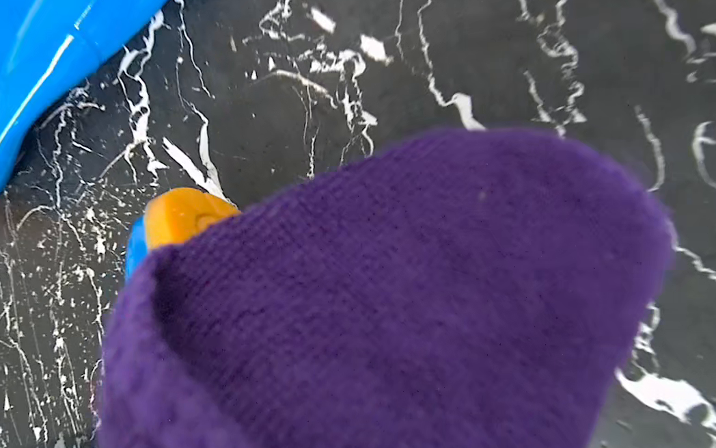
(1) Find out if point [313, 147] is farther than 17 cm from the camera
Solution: yep
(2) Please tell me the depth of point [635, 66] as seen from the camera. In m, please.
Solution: 0.227 m
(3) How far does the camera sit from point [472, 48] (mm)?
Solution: 242 mm
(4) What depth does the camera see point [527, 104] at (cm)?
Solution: 23.5 cm
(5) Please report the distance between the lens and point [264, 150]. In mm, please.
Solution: 261 mm
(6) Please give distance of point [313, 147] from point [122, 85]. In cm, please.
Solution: 14.1 cm
